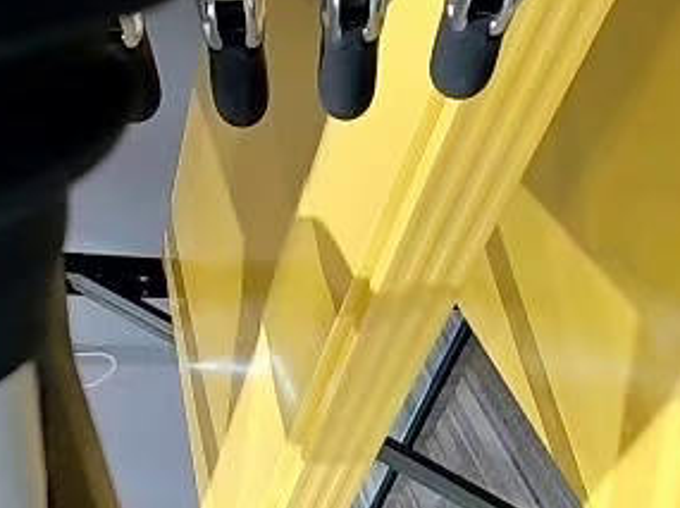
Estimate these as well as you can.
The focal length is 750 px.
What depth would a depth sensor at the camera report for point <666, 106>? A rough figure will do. Roughly 58 cm
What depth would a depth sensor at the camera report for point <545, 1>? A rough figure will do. Roughly 24 cm
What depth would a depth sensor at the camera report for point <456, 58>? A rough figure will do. Roughly 16 cm
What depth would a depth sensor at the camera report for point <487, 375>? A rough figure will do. Roughly 95 cm
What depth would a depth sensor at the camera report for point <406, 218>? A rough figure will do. Roughly 28 cm
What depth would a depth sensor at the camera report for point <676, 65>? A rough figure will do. Roughly 57 cm
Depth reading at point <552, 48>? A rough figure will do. Roughly 24 cm
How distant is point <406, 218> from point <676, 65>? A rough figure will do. Roughly 39 cm
